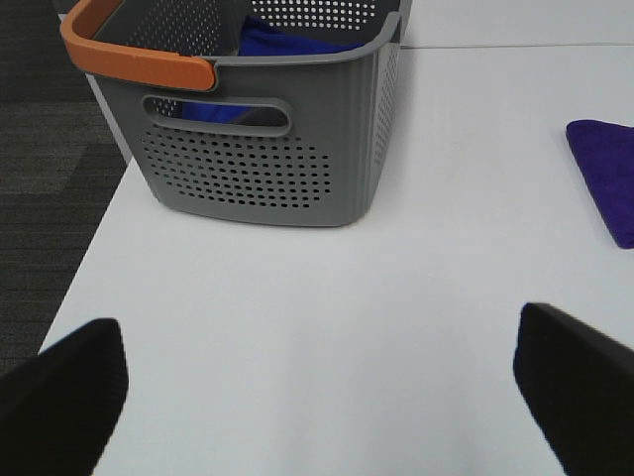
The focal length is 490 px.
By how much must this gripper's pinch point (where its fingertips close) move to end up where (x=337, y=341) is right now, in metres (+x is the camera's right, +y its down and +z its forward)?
(0.017, 0.067, 0.264)

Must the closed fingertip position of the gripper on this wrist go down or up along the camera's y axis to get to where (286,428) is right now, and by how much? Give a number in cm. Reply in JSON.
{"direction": "down", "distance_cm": 11.6}

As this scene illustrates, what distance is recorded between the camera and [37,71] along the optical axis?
2059 millimetres

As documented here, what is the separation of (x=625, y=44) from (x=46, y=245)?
1.443 meters

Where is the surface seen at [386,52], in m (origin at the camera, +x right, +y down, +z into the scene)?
(0.052, -0.120, 0.358)

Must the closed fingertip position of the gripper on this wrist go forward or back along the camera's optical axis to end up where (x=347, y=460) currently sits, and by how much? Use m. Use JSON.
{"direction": "forward", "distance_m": 0.207}

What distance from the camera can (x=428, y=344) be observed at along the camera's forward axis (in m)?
0.380

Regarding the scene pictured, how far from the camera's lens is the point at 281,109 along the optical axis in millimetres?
350

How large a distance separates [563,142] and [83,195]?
142.8 centimetres

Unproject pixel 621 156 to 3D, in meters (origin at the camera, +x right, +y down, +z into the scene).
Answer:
(0.301, -0.059, 0.486)

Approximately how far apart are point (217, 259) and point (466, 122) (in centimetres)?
31.6

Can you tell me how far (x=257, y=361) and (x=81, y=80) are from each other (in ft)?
6.491

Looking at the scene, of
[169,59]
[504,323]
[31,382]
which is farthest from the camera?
[504,323]

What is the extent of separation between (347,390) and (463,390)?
0.274 ft

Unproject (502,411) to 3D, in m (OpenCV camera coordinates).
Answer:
(0.131, 0.136, 0.345)

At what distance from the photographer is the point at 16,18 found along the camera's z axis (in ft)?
7.769

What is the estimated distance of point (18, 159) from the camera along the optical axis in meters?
1.686

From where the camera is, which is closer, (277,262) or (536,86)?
(277,262)

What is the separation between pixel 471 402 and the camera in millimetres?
350

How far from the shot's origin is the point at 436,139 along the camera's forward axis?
53.7cm

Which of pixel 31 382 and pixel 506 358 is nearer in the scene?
pixel 31 382

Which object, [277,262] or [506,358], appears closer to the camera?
[506,358]

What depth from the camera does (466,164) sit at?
509mm

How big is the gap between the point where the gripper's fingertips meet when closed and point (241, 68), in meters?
0.247

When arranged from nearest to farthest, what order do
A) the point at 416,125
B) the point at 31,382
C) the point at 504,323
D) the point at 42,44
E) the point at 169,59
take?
the point at 31,382
the point at 169,59
the point at 504,323
the point at 416,125
the point at 42,44

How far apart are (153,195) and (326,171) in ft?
0.665

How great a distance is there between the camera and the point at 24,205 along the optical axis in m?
1.529
